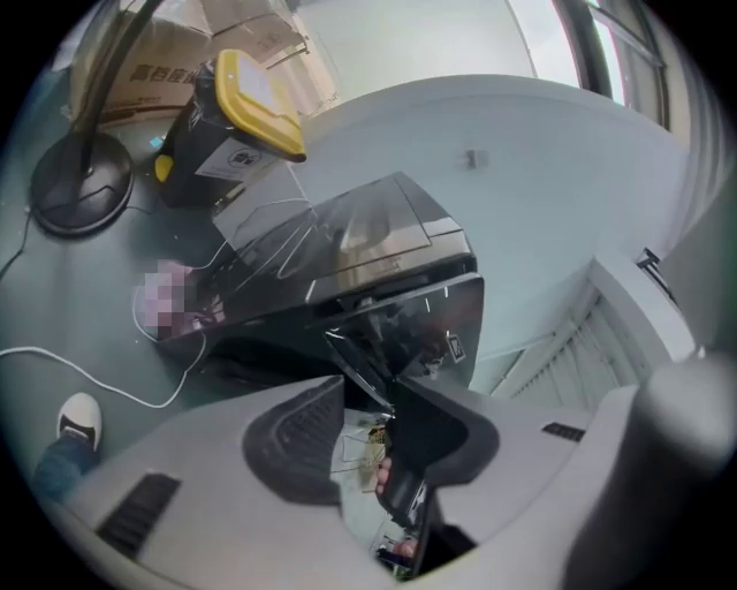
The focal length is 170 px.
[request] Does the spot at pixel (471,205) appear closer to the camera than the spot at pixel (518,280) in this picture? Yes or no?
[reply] Yes
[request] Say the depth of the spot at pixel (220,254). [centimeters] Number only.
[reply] 65.9
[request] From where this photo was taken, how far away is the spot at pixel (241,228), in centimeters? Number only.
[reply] 64.8
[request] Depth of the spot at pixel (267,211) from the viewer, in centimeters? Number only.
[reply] 59.8
